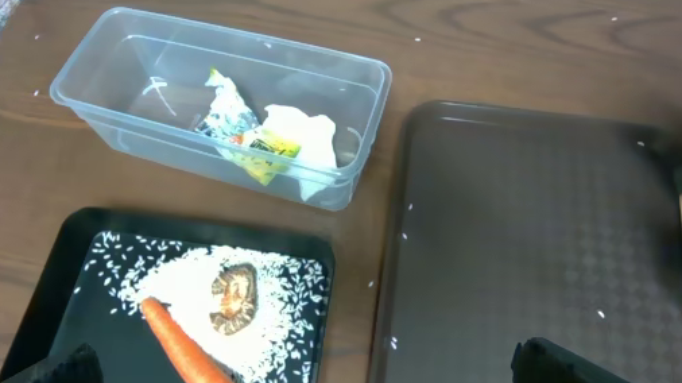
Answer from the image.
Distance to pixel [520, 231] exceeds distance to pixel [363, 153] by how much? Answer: 6.4 cm.
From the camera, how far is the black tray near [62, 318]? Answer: 39.7 cm.
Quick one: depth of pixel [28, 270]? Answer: 42.2 cm.
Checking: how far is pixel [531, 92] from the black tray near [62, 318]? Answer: 55.9 cm.
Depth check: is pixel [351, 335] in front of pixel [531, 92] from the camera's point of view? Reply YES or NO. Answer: YES.
